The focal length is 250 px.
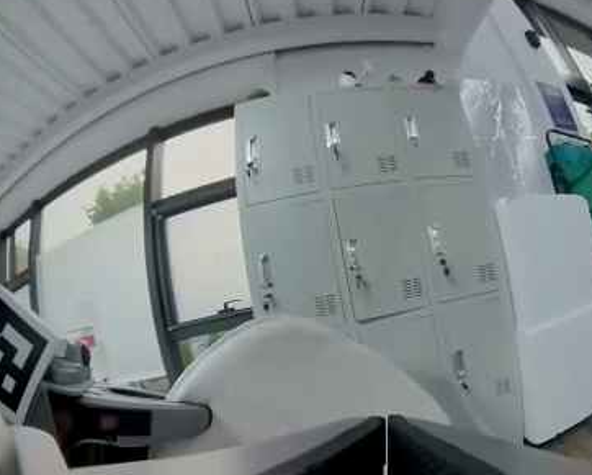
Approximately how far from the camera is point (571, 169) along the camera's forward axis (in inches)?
33.97

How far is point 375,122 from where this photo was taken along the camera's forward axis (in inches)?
35.63

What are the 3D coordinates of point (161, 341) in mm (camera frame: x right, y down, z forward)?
(-945, 635, 1605)

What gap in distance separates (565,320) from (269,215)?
1174mm

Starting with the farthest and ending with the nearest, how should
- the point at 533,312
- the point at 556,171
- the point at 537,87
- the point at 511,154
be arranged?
the point at 537,87
the point at 556,171
the point at 511,154
the point at 533,312

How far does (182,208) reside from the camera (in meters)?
1.83

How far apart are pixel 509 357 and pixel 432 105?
3.490 ft

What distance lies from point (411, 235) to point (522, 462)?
82.0cm

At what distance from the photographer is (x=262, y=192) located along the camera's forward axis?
0.92 meters

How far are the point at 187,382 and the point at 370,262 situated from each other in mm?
676

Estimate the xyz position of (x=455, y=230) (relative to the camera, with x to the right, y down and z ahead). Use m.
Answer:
(0.545, -0.048, 0.755)

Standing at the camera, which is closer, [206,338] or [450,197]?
[450,197]

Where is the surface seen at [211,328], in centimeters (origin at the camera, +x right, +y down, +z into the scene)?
(-56.5, 55.2, 158.7)

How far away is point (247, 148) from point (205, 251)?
958 millimetres

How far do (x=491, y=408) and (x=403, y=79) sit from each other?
1.93m

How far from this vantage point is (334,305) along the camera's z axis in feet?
2.56

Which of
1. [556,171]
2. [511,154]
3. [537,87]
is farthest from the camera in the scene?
[537,87]

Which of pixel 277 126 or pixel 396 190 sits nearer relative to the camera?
pixel 396 190

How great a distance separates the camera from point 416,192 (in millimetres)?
813

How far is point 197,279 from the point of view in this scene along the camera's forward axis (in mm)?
1709

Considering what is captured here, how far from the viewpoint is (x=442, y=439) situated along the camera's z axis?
5.7 cm

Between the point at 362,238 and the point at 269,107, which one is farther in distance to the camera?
the point at 269,107

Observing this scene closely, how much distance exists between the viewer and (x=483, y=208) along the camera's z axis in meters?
0.75
